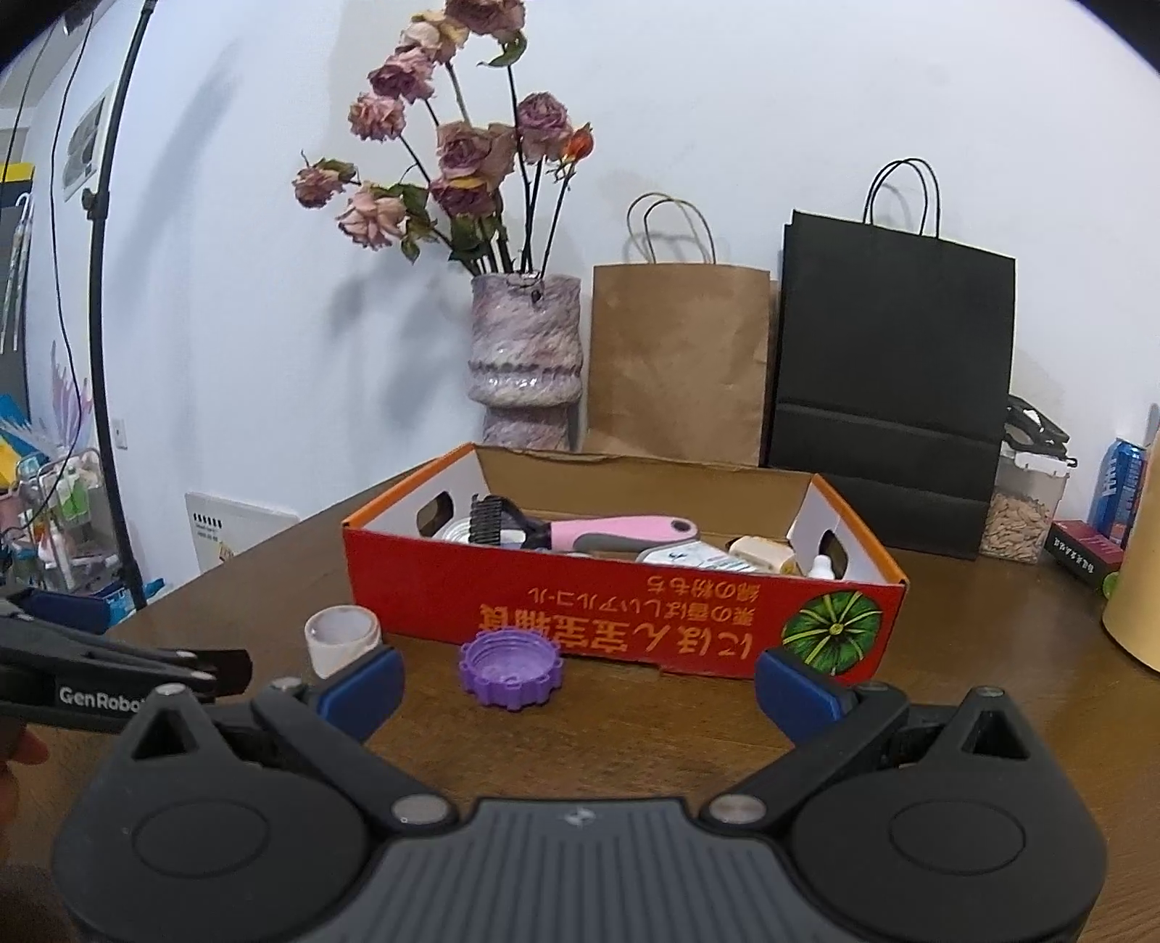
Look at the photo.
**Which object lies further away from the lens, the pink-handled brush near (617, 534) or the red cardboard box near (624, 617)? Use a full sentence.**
Between the pink-handled brush near (617, 534) and the red cardboard box near (624, 617), the object deeper in the scene is the pink-handled brush.

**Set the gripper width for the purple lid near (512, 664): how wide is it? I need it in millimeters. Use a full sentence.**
The purple lid near (512, 664) is approximately 54 mm in width.

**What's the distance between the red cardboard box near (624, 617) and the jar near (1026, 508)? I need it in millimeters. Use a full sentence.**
Between the red cardboard box near (624, 617) and the jar near (1026, 508), the distance is 494 mm.

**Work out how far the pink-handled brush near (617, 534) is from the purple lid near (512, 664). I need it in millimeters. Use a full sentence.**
Between the pink-handled brush near (617, 534) and the purple lid near (512, 664), the distance is 145 mm.

